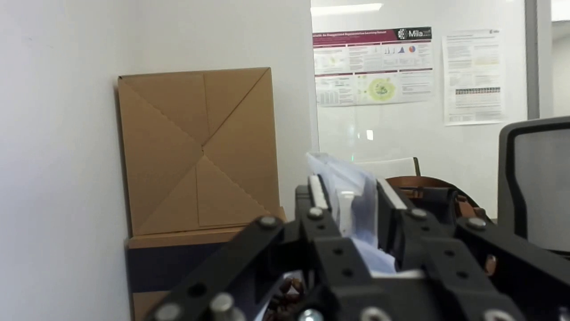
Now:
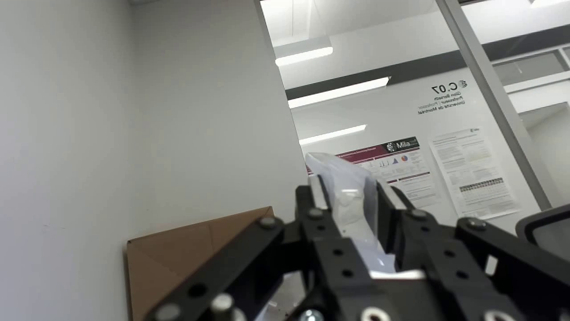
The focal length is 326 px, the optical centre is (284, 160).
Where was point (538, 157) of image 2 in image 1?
[550, 68]
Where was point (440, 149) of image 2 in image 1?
[451, 46]
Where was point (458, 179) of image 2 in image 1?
[457, 81]
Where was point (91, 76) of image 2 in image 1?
out of view
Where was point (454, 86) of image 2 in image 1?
out of view
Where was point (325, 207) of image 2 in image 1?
on the gripper
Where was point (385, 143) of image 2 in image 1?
[397, 29]
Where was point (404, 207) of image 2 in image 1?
on the gripper
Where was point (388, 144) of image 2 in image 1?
[400, 30]
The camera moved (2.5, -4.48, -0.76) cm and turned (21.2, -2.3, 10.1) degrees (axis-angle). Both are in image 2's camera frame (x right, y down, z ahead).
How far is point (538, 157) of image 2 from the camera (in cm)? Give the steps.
In image 1: (550, 68)
Lens distortion: small
Corrected for the turn = (550, 68) rotated by (-21.2, 2.3, -10.1) degrees = (546, 145)
Disparity in y = 145 − 157 = -12 px
Pixels from centre = 145 − 160 = -15 px
Depth = (focal length × move down − pixels from centre × move ahead) ÷ disparity = (326 × (-4.48) − (-15) × (-0.76)) ÷ (-12) = (-1460.48 − 11.4) ÷ (-12) = -1471.88 ÷ (-12) = 122.7 cm
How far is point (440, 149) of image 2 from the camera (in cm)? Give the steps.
In image 1: (451, 46)
Lens distortion: small
Corrected for the turn = (451, 46) rotated by (-21.2, 2.3, -10.1) degrees = (444, 143)
Disparity in y = 143 − 149 = -6 px, too small to triangulate
Depth by eye ≈ 224.6 cm
